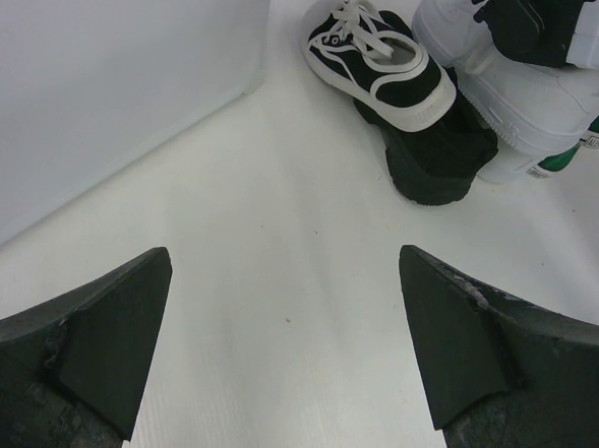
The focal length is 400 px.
Which of left or right would make the claim 'the black sneaker near column 358, row 52 isn't on the gripper's ___' the truth, judging by the camera view?
left
Turn this photo 90° to the right: does the black sneaker near column 358, row 52 end up above or below the white sneaker near column 541, row 108?
above
